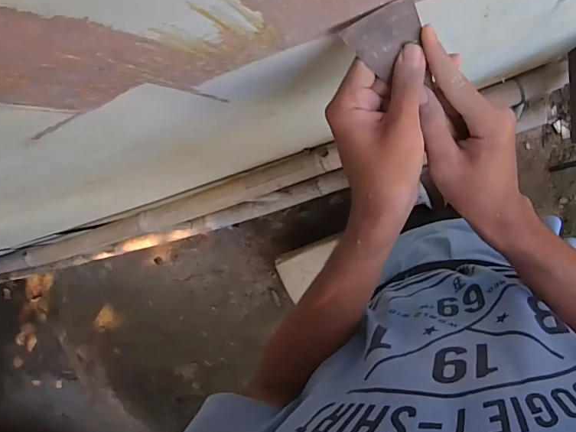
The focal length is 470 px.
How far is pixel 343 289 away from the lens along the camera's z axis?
38.0cm

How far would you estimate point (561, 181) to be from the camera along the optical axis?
1474mm

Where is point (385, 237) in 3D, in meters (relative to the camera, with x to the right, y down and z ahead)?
(0.073, 0.018, 0.353)

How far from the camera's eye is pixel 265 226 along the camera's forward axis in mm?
1756

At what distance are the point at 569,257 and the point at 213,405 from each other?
1.078ft

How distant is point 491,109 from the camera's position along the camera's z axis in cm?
30.4

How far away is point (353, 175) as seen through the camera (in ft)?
1.106

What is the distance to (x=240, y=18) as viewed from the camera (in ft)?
0.832

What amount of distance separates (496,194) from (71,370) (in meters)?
2.470

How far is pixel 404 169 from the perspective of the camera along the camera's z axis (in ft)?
1.059

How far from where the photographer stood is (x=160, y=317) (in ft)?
6.498

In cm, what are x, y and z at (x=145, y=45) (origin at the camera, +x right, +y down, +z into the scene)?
(-8.3, -9.4, 24.8)

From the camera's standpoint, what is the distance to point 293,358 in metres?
0.422

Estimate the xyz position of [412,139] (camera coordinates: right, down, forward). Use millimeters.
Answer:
(87, -52, 318)
